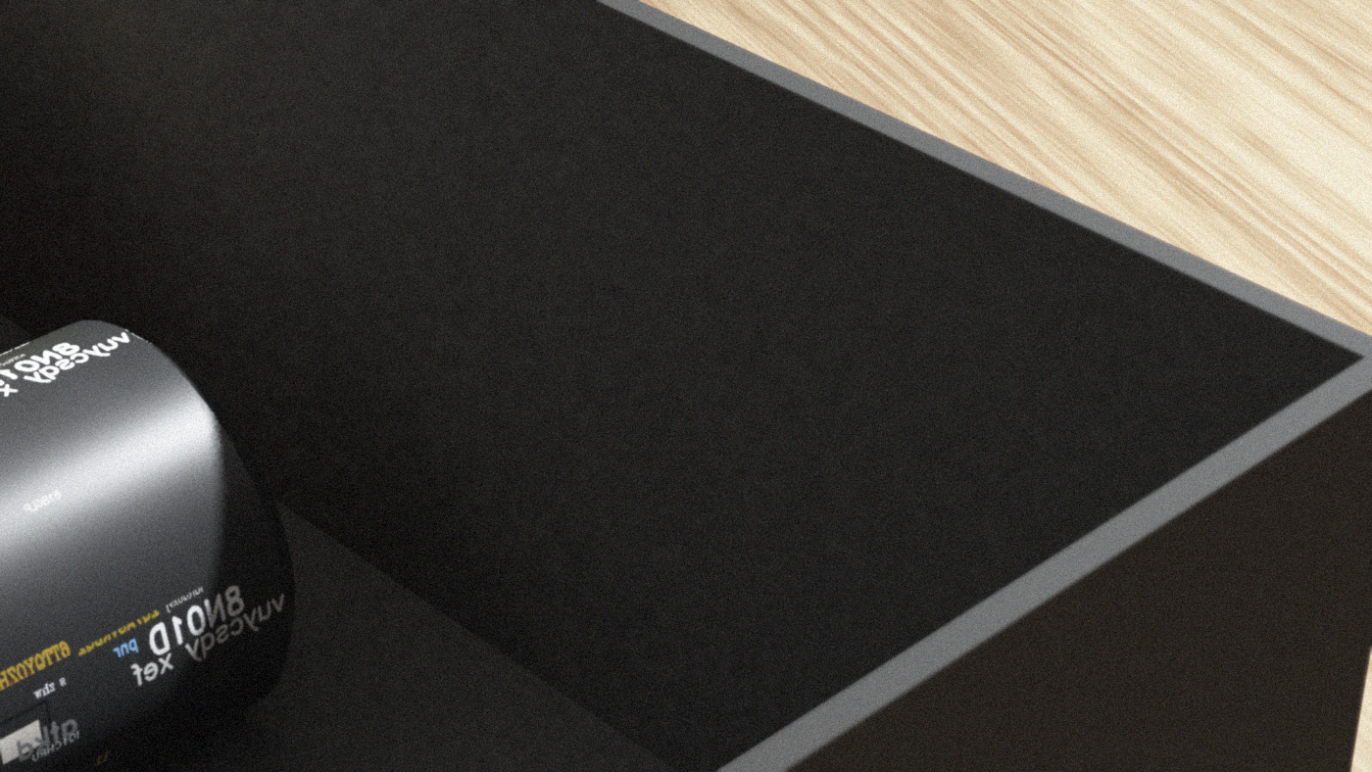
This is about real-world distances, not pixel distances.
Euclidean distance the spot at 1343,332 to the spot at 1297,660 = 5.0 cm
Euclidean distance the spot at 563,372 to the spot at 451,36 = 7.0 cm
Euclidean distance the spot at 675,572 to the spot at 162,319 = 17.4 cm
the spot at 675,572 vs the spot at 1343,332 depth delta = 14.4 cm
